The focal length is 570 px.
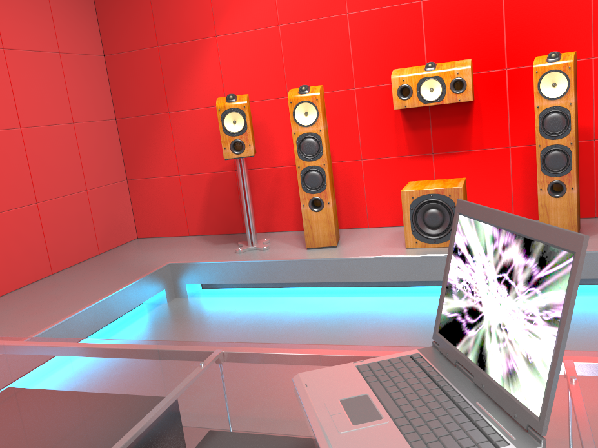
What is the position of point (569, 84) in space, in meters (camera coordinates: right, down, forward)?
(1.46, -0.75, 3.06)

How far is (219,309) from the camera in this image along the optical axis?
3.57 m

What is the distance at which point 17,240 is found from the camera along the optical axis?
3.69 meters

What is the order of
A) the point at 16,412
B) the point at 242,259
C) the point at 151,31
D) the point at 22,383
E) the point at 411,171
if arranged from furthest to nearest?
1. the point at 151,31
2. the point at 411,171
3. the point at 242,259
4. the point at 22,383
5. the point at 16,412

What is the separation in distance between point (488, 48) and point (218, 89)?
1939 millimetres

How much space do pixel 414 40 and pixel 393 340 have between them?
81.2 inches

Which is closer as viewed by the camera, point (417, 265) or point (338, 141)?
point (417, 265)

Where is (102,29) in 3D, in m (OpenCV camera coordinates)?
(-1.55, -1.53, 4.52)

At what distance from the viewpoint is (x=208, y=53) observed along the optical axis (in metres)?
4.28

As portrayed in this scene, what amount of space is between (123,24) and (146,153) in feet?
3.29

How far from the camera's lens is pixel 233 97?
147 inches

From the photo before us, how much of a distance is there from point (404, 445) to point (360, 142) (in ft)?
11.2

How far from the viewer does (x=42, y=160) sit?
3916 mm

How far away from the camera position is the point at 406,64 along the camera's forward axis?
3.83 metres

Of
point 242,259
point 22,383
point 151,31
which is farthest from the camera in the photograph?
point 151,31

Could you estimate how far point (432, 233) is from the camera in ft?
11.2

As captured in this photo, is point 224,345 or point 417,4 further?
point 417,4

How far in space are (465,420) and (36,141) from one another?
12.3 feet

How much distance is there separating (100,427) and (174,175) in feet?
12.4

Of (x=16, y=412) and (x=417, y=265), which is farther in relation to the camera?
(x=417, y=265)

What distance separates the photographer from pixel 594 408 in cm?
82

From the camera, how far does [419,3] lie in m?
3.72

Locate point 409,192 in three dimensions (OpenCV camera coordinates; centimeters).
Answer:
(66, -19, 340)
